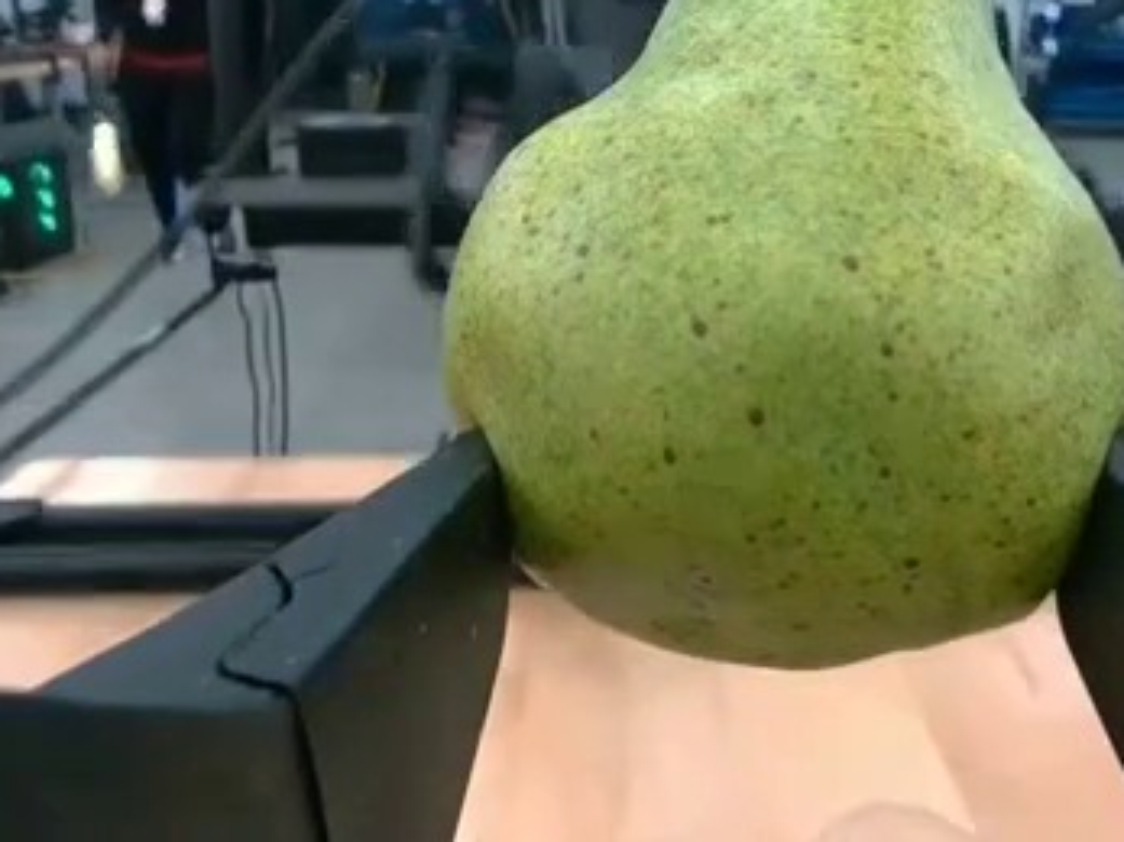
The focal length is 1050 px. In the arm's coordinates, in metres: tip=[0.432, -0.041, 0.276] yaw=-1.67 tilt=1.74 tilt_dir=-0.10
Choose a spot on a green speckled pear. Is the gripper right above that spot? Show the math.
Green speckled pear: at (795, 234)
Spot straight below the gripper: (769, 458)
Offset right in the image ≈ 0.000 m
Offset up in the image ≈ -0.016 m, ignoring height (the point only appears above the landing spot because of the viewpoint)
Image right, in the arm's axes = (cos(yaw), sin(yaw)) = (cos(-1.67), sin(-1.67)) = (-0.099, -0.995)
Image up, in the arm's axes = (-sin(yaw), cos(yaw)) = (0.995, -0.099)
Move = offset right · image right + offset up · image up = 0.000 · (-0.099, -0.995) + (-0.016) · (0.995, -0.099) = (-0.016, 0.002) m
New position = tip + move = (0.432, -0.041) + (-0.016, 0.002) = (0.416, -0.039) m
Distance to move = √((-0.016)² + 0.002²) = 0.016 m
Lined up (within 0.02 m)? 0.016 < 0.02, so yes
